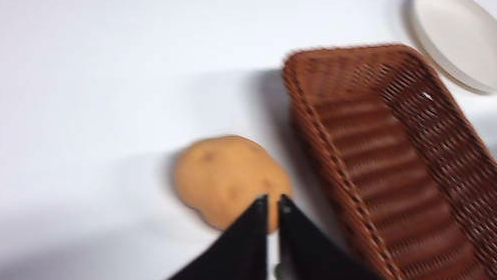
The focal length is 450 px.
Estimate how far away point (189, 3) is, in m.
0.479
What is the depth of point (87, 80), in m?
0.376
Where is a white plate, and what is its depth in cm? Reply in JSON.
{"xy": [466, 39], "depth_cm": 69.3}
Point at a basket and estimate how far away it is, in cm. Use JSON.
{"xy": [415, 178], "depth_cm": 45.8}
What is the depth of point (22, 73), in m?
0.355
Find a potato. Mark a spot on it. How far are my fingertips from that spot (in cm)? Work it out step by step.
Where the fingertips would meet: pixel (272, 210), depth ~ 13.3 cm
Potato: pixel (231, 182), depth ~ 31.7 cm
Forward = object depth - fingertip depth = 31.7 - 13.3 = 18.4 cm
Right of the fingertips ~ -3.0 cm
Down from the fingertips ~ 1.8 cm
Straight-line distance = sqrt(forward**2 + right**2 + down**2) = sqrt(18.4**2 + (-3.0)**2 + 1.8**2) = 18.7 cm
